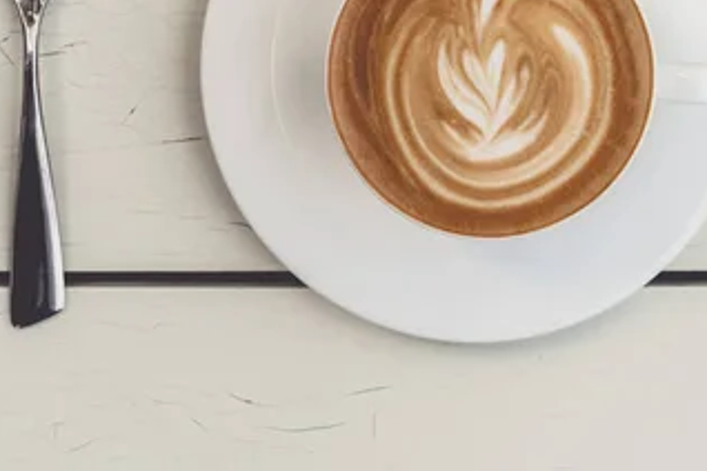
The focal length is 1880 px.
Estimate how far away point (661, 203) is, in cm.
53.0
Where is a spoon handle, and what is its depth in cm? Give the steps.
Pixel: (34, 212)
Endpoints: (32, 23), (38, 321)
Size in the image = √((38 - 32)² + (321 - 23)²) = 298 px
Actual size ≈ 8.6 cm
Distance from the camera = focal length × actual size / size in the image = 1880 × 8.6 / 298 = 54.3 cm
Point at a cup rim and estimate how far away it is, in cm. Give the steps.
Pixel: (643, 109)
Endpoints: (327, 38), (652, 118)
Size in the image = √((652 - 327)² + (118 - 38)²) = 335 px
Actual size ≈ 8.8 cm
Distance from the camera = focal length × actual size / size in the image = 1880 × 8.8 / 335 = 49.4 cm
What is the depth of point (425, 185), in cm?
49.9
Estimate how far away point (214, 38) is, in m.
0.533
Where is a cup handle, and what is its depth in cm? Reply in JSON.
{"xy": [696, 85], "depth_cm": 49.9}
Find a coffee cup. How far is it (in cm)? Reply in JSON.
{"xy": [499, 74], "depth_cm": 50.1}
